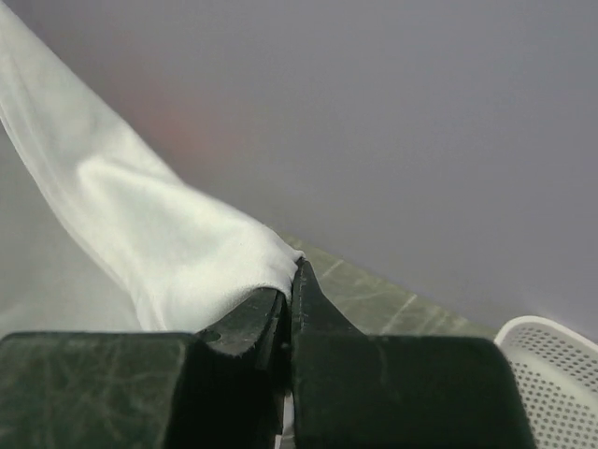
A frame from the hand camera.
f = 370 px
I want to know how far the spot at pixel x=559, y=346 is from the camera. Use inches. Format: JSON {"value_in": 21.8}
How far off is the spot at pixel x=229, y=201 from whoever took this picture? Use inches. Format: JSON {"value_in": 31.1}
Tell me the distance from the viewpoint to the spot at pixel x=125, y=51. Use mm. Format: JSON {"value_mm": 614}
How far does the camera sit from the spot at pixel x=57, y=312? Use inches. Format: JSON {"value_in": 10.2}
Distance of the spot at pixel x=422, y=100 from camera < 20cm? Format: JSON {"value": false}
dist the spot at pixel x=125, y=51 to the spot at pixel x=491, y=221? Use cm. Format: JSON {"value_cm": 63.3}
